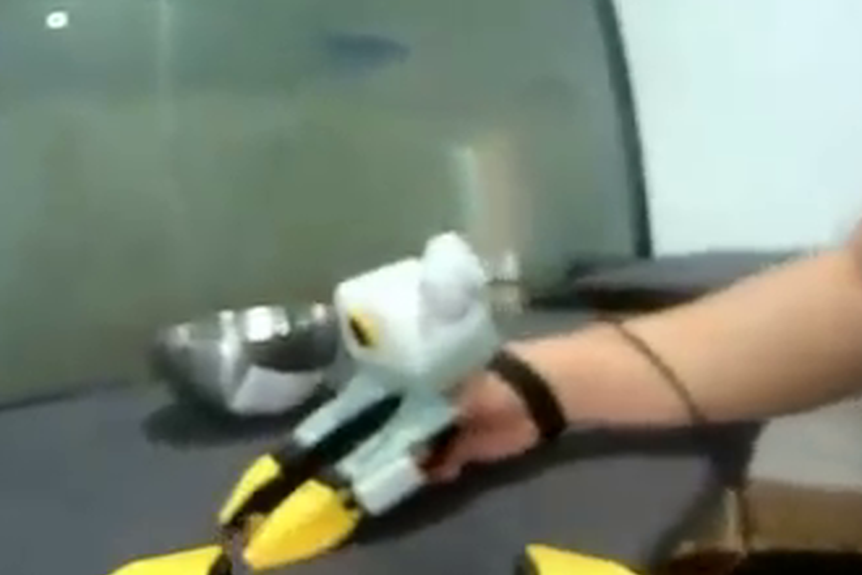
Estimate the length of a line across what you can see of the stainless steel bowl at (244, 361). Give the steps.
Real size: about 16.3 cm
Edge pixels: (155, 365), (335, 357)
Size in pixels = sqrt((335 - 155)^2 + (365 - 357)^2) = 180 px
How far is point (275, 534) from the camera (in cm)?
25.9
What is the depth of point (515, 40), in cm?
127.1
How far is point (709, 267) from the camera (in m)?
1.096
